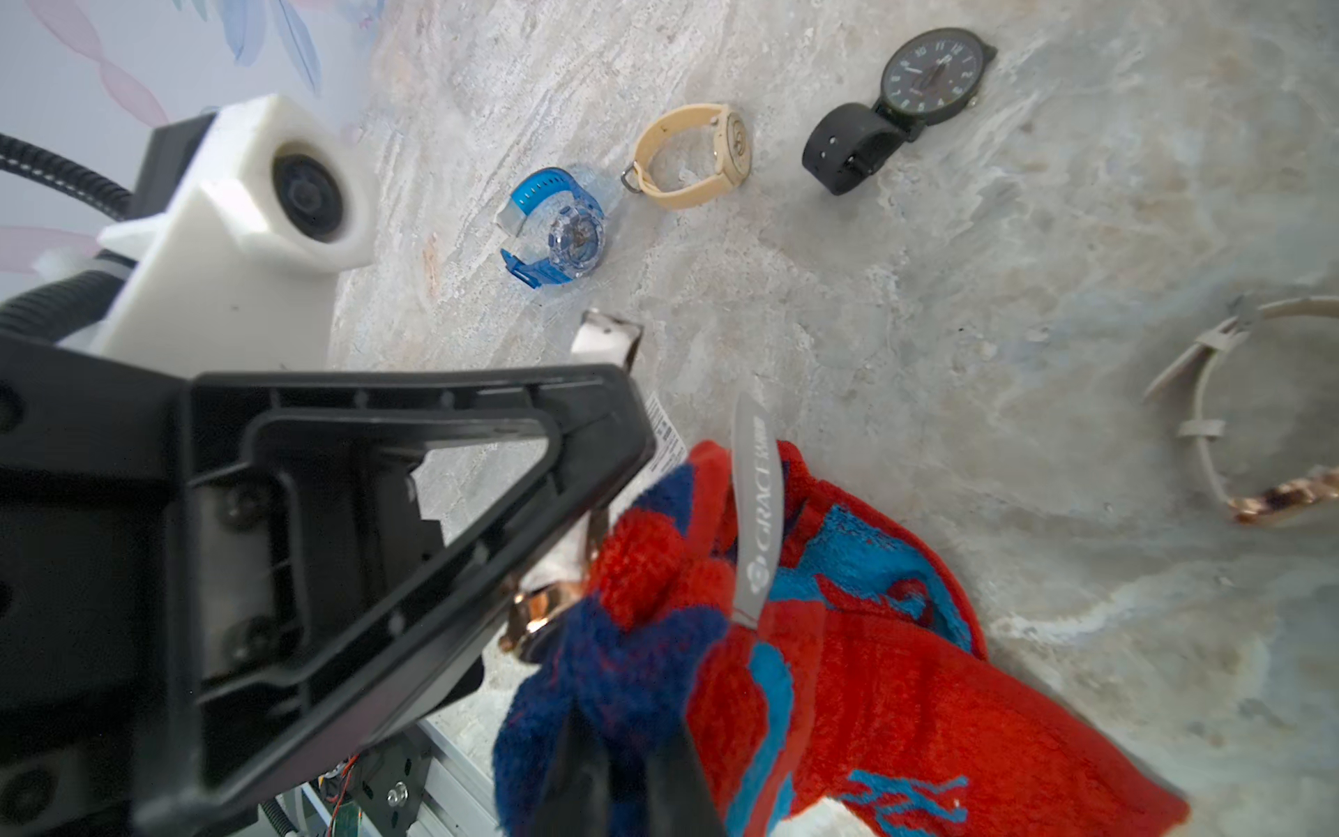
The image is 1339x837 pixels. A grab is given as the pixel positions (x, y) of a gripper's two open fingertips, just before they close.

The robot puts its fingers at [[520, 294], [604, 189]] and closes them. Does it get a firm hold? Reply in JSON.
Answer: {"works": true}

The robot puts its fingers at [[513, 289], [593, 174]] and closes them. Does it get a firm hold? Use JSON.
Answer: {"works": true}

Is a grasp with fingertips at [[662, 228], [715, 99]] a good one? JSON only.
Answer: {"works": true}

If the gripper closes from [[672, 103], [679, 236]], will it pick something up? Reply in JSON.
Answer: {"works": true}

